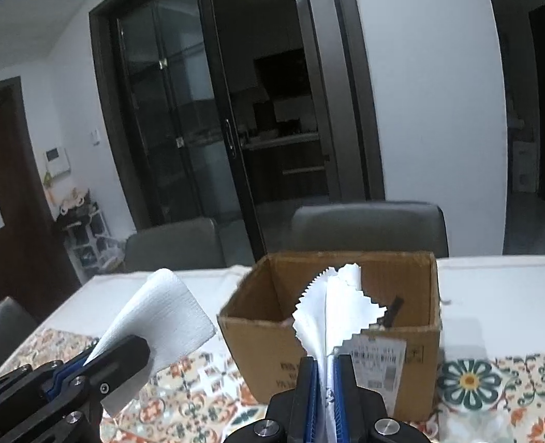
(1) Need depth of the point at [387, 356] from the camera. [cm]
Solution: 25.8 cm
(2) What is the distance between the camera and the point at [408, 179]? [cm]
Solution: 133.2 cm
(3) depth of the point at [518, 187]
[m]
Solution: 2.691 m
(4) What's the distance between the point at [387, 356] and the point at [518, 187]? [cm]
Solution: 353.7 cm
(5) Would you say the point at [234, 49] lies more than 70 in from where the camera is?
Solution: Yep
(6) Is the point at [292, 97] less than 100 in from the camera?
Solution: Nope
